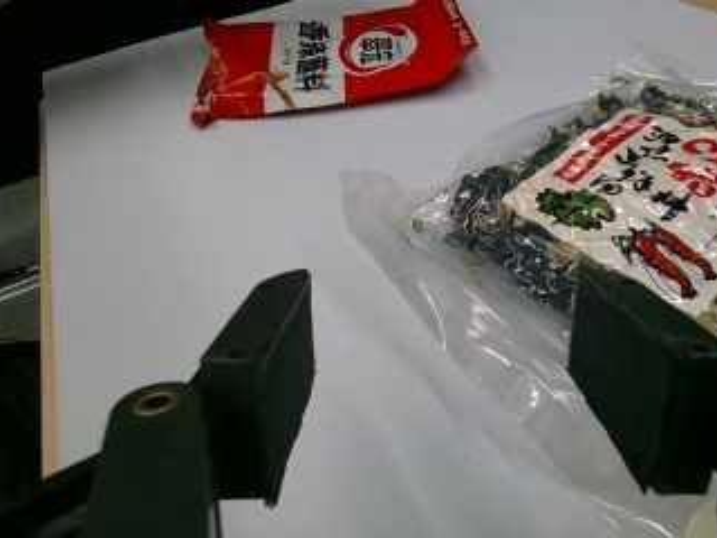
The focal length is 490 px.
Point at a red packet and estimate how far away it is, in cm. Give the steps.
Location: (296, 63)
Opposite edges: (202, 74), (470, 31)
Span in the image = sqrt((470 - 202)^2 + (74 - 31)^2) = 271 px
Actual span ≈ 20.7 cm
Distance = focal length * actual span / span in the image = 490 * 20.7 / 271 = 37.4 cm
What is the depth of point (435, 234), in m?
0.236
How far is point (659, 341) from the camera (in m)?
0.073
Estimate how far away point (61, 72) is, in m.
0.437
